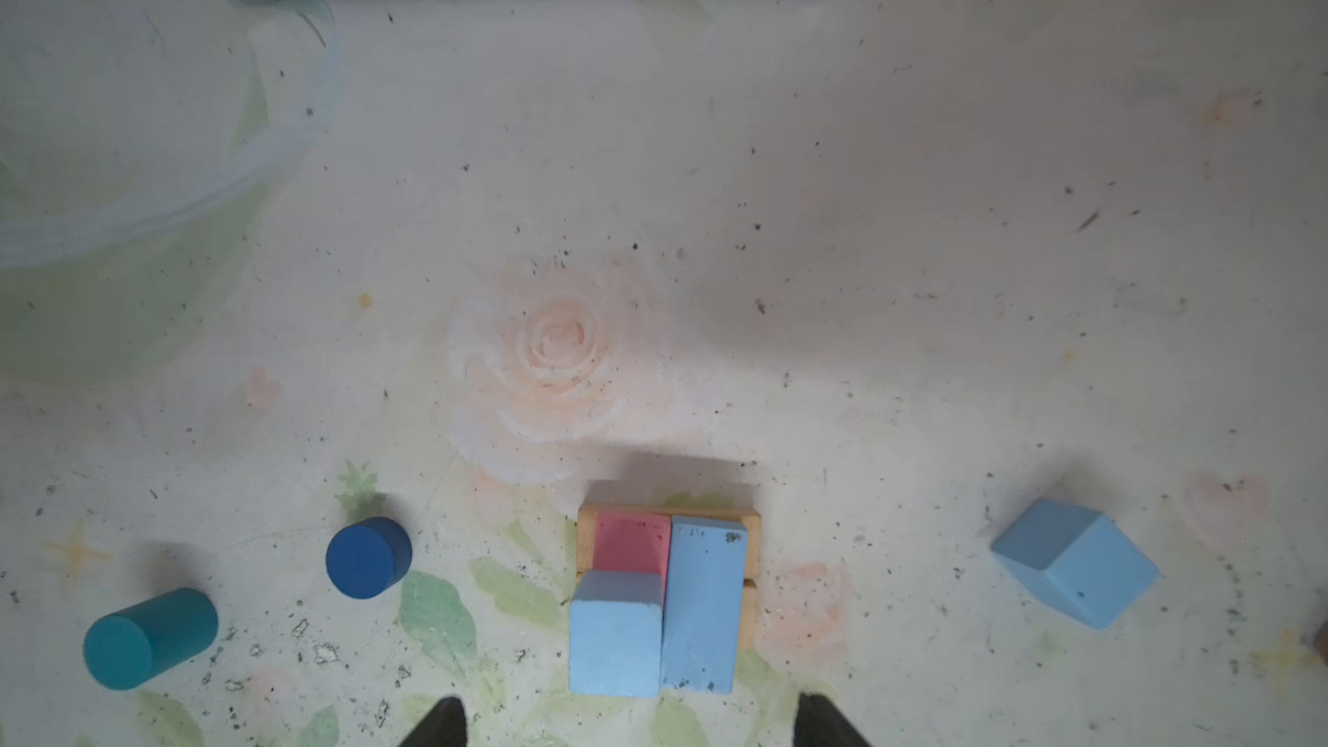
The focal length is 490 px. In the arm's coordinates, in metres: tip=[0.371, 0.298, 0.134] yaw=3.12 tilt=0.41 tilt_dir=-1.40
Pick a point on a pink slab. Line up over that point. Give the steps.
Pink slab: pixel (633, 536)
Going straight down, the gripper lands at: (642, 595)
Offset right in the image ≈ -0.004 m
Offset up in the image ≈ 0.012 m
Image right, in the arm's axes = (cos(yaw), sin(yaw)) = (cos(3.12), sin(3.12)) = (-1.000, 0.022)
Image up, in the arm's axes = (-sin(yaw), cos(yaw)) = (-0.022, -1.000)
Move = offset right × image right + offset up × image up = -0.004 × (-1.000, 0.022) + 0.012 × (-0.022, -1.000) = (0.004, -0.012) m
New position = tip + move = (0.371, 0.298) + (0.004, -0.012) = (0.375, 0.286) m
Distance to move = √(0.004² + (-0.012)²) = 0.013 m
Lined up before moving (within 0.02 m)? 0.013 < 0.02, so yes
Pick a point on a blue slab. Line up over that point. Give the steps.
Blue slab: pixel (705, 542)
Going straight down, the gripper lands at: (642, 595)
Offset right in the image ≈ 0.023 m
Offset up in the image ≈ 0.010 m
Image right, in the arm's axes = (cos(yaw), sin(yaw)) = (cos(3.12), sin(3.12)) = (-1.000, 0.022)
Image up, in the arm's axes = (-sin(yaw), cos(yaw)) = (-0.022, -1.000)
Move = offset right × image right + offset up × image up = 0.023 × (-1.000, 0.022) + 0.010 × (-0.022, -1.000) = (-0.023, -0.009) m
New position = tip + move = (0.371, 0.298) + (-0.023, -0.009) = (0.348, 0.289) m
Distance to move = √((-0.023)² + (-0.009)²) = 0.025 m
Lined up before moving (within 0.02 m)? 0.025 ≥ 0.02, so no
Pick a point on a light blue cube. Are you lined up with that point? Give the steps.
Light blue cube: pixel (1063, 548)
Going straight down, the gripper lands at: (642, 595)
Offset right in the image ≈ 0.153 m
Offset up in the image ≈ 0.010 m
Image right, in the arm's axes = (cos(yaw), sin(yaw)) = (cos(3.12), sin(3.12)) = (-1.000, 0.022)
Image up, in the arm's axes = (-sin(yaw), cos(yaw)) = (-0.022, -1.000)
Move = offset right × image right + offset up × image up = 0.153 × (-1.000, 0.022) + 0.010 × (-0.022, -1.000) = (-0.153, -0.007) m
New position = tip + move = (0.371, 0.298) + (-0.153, -0.007) = (0.218, 0.291) m
Distance to move = √((-0.153)² + (-0.007)²) = 0.153 m
Lined up (within 0.02 m)? 0.153 ≥ 0.02, so no
